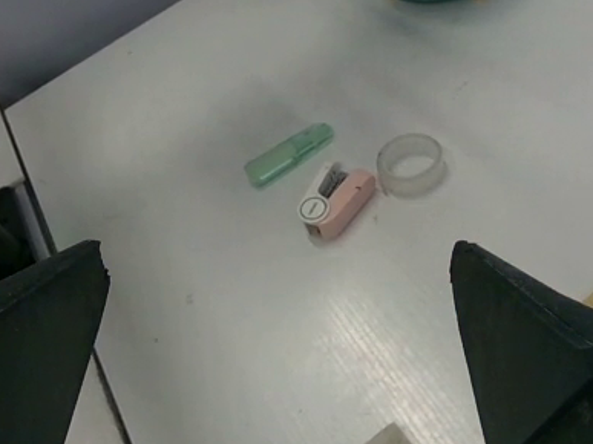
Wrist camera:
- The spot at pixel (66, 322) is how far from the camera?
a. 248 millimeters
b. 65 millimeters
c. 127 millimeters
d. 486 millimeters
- c
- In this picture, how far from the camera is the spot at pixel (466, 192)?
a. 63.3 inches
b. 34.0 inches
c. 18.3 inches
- c
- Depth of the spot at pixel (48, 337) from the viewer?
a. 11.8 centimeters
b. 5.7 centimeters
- a
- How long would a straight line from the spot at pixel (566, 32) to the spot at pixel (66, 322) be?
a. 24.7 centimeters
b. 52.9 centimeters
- b
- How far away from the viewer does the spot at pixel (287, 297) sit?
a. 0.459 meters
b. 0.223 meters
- a
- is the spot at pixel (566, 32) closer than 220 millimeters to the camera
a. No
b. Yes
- a
